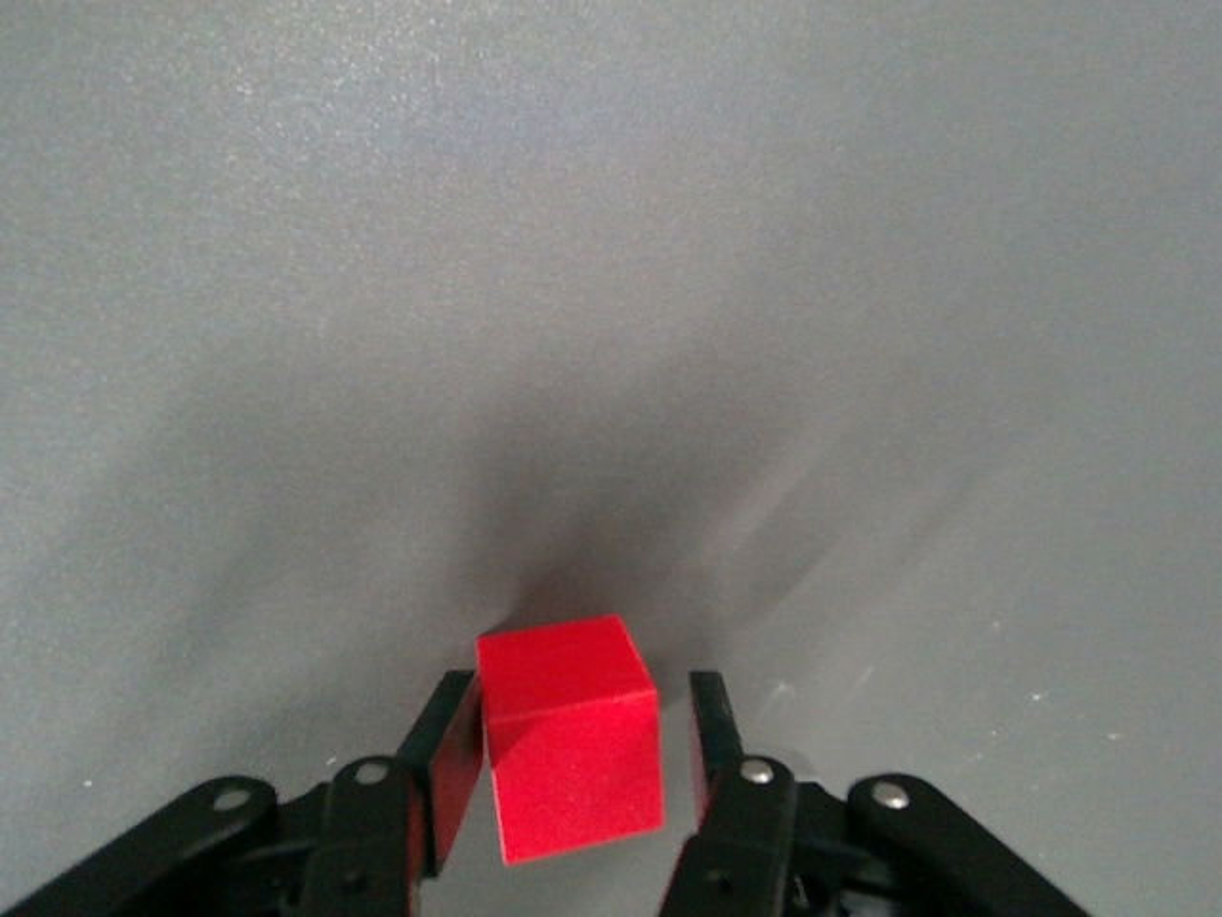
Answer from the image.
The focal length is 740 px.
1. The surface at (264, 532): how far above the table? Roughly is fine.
0 mm
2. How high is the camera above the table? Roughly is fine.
161 mm
